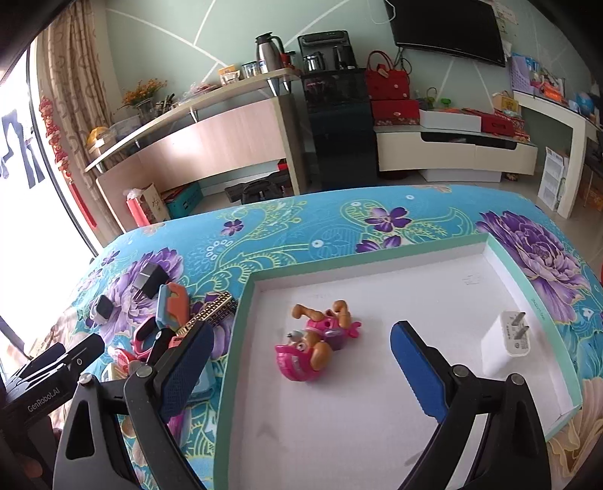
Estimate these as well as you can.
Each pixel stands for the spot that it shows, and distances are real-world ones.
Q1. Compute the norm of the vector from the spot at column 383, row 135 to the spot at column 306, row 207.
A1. 38.3 inches.

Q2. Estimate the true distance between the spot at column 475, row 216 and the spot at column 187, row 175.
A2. 65.9 inches.

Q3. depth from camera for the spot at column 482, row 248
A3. 8.5 inches.

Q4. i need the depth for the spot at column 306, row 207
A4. 14.5 inches.

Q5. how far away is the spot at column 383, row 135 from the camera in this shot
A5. 40.8 inches.

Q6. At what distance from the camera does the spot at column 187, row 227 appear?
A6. 16.8 inches.

